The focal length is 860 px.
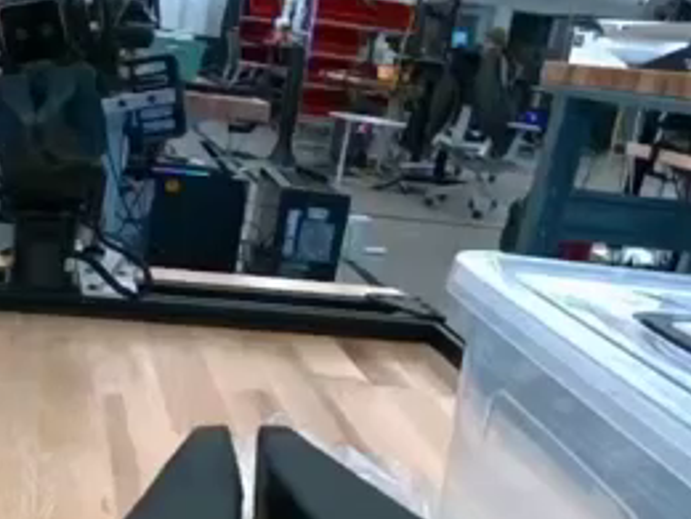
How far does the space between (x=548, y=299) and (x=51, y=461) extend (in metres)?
0.266

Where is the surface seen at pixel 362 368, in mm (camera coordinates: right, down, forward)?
(11, 83, 672)

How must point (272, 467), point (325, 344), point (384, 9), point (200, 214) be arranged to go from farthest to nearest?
point (384, 9) → point (200, 214) → point (325, 344) → point (272, 467)

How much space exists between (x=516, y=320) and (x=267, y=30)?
4.437 meters

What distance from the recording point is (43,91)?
1.855ft

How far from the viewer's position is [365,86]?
192.03 inches

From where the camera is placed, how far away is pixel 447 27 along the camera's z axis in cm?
500.0

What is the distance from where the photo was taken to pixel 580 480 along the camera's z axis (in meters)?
0.353

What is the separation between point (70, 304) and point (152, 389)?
17.2cm

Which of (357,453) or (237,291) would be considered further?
(237,291)

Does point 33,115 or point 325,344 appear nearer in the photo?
point 33,115

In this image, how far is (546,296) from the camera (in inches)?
15.61

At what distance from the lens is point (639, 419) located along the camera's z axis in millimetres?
299

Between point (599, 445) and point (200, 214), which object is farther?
point (200, 214)

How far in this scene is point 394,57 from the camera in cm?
499.4

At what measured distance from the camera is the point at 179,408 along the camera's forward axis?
540mm

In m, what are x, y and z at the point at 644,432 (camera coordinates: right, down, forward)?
(0.094, 0.056, 0.299)

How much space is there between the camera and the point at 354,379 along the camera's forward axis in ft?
2.134

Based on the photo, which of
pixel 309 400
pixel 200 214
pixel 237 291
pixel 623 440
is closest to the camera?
pixel 623 440

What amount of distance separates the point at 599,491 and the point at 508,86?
497.6 cm

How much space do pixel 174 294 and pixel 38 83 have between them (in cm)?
25.7

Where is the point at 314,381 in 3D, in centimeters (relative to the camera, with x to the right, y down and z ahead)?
(-2.4, 8.8, 62.9)

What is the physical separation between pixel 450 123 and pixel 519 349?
478.0 cm
